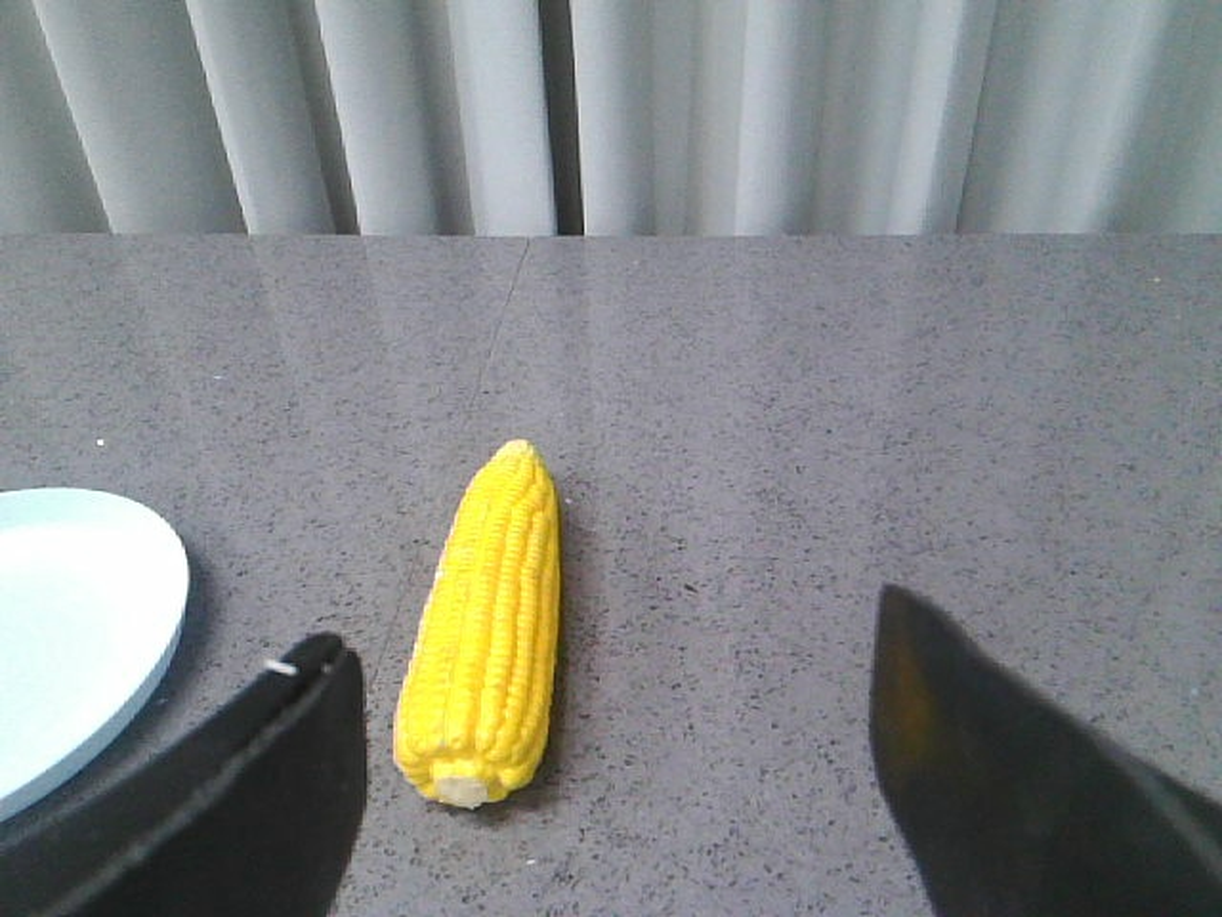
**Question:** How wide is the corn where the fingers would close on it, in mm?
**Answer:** The corn: about 49mm.

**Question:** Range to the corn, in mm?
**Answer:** The depth is 309mm.

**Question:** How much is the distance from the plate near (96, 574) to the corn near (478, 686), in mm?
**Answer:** approx 212mm

